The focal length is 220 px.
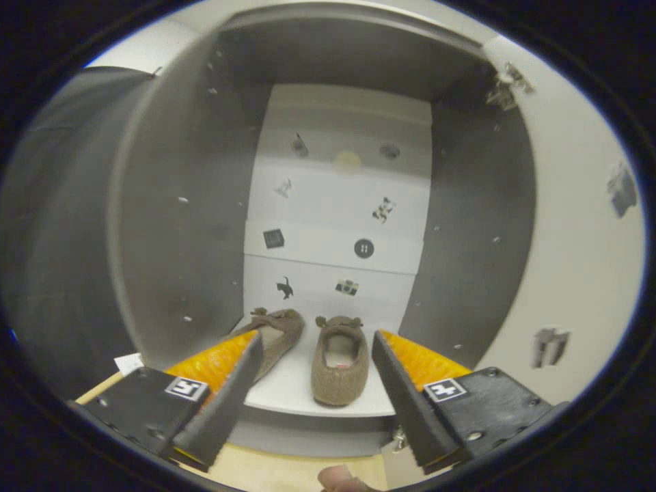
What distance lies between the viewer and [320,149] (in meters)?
0.37

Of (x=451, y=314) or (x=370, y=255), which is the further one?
(x=370, y=255)

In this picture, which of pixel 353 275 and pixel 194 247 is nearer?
pixel 194 247

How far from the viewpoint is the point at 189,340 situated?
0.746 feet

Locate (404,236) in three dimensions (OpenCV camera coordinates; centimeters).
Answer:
(14.2, -2.1, 38.9)

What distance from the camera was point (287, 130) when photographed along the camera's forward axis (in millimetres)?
360

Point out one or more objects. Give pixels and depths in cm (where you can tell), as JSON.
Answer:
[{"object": "white back panel", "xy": [338, 225], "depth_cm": 39.0}, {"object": "cabinet door", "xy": [577, 225]}, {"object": "wooden floor", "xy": [276, 471]}]

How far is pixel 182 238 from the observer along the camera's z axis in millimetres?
213

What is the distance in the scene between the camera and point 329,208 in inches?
15.16

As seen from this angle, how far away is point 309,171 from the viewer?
37.5 cm

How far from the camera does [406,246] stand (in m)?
0.39

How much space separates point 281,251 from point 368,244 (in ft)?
0.52

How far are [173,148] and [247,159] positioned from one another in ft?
0.63

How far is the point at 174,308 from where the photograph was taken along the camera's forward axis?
0.20m

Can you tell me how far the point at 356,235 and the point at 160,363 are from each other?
37.9 cm

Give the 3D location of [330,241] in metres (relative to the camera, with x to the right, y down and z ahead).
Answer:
(0.004, -0.009, 0.394)

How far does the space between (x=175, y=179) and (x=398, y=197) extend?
35.1cm

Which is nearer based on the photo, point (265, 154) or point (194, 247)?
point (194, 247)
